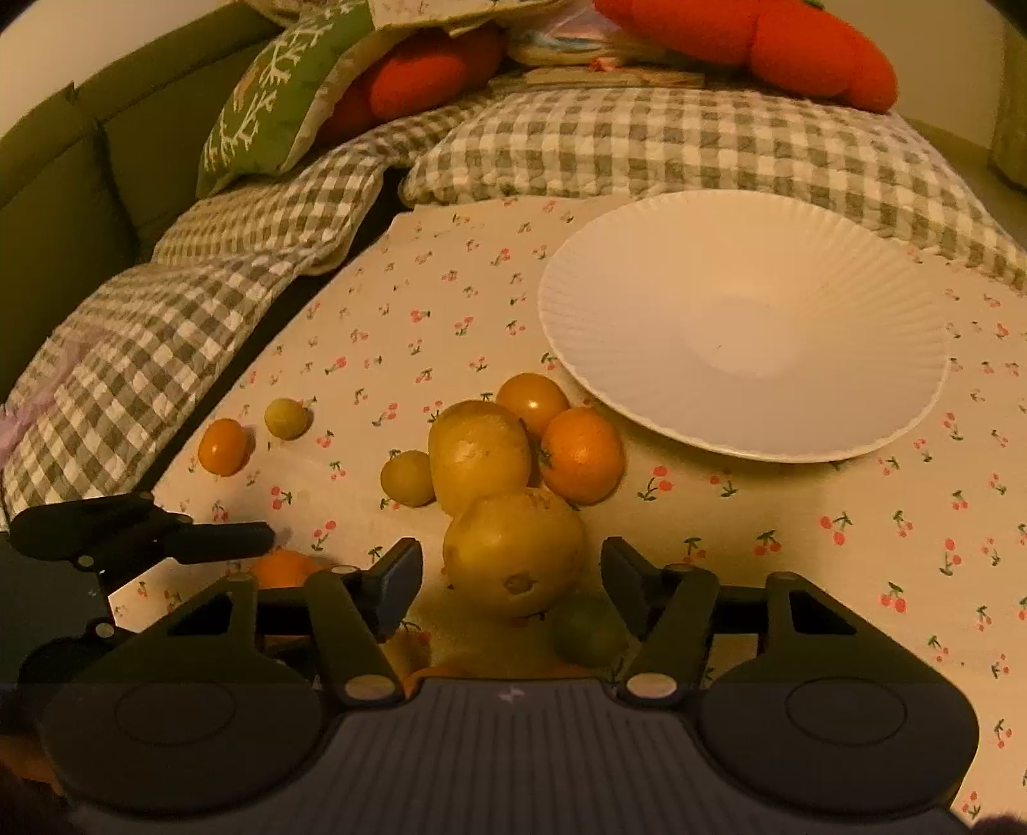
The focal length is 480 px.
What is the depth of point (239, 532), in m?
0.195
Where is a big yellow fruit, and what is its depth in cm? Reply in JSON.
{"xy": [514, 553], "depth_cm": 15.2}
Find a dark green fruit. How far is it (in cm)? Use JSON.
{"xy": [589, 630], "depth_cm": 14.7}
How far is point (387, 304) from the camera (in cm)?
33.7
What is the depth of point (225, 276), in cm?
34.8
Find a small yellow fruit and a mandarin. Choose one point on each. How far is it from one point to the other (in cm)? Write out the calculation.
Small yellow fruit: pixel (408, 477), depth ≈ 20.9 cm
Mandarin: pixel (583, 455), depth ≈ 18.0 cm
Offset in the image plane ≈ 7.3 cm
Depth offset = 20.9 - 18.0 = 2.9 cm
Distance = √(offset in the image plane² + depth offset²) = √(7.3² + 2.9²) = 7.9 cm
